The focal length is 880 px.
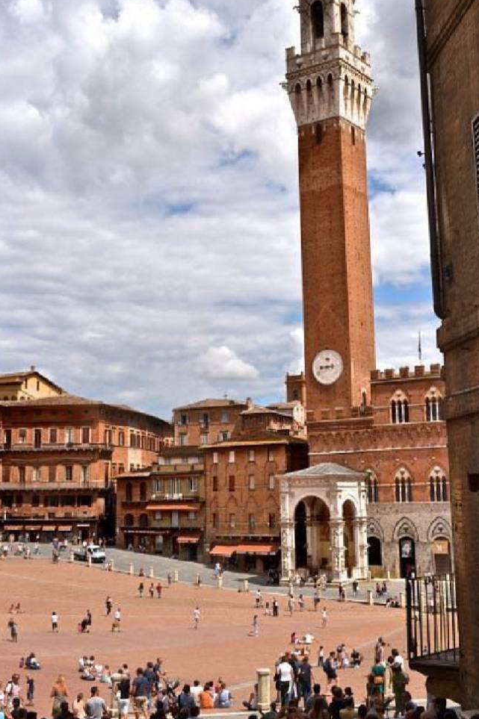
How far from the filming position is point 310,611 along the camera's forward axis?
41813 mm

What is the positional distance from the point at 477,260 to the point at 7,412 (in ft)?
233

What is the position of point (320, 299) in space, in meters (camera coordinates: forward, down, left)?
(59.96, -4.11, -5.50)

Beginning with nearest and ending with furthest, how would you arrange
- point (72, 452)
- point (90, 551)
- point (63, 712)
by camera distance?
point (63, 712), point (90, 551), point (72, 452)

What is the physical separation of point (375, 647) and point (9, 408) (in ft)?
172

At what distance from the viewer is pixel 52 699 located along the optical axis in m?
21.8

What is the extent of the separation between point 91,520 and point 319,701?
63473 mm

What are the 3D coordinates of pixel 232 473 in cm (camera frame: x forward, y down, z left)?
(6203, 812, 48)

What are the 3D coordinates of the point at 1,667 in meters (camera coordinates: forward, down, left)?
(27.28, 9.72, 7.51)

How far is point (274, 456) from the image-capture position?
60604 millimetres

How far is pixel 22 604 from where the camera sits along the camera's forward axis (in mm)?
42370

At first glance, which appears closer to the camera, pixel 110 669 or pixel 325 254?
pixel 110 669

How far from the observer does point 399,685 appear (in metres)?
17.5

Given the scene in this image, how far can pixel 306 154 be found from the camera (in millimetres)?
62251

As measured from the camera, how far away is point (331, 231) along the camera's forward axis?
60249mm

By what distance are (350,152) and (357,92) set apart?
517 centimetres

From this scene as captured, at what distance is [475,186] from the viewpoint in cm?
896

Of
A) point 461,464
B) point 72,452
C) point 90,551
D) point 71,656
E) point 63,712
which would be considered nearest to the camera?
point 461,464

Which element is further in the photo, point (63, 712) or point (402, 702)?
point (402, 702)

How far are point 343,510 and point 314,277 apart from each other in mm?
16278

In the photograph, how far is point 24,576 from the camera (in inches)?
1957

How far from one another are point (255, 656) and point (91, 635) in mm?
8197

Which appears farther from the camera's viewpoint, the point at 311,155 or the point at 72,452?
the point at 72,452
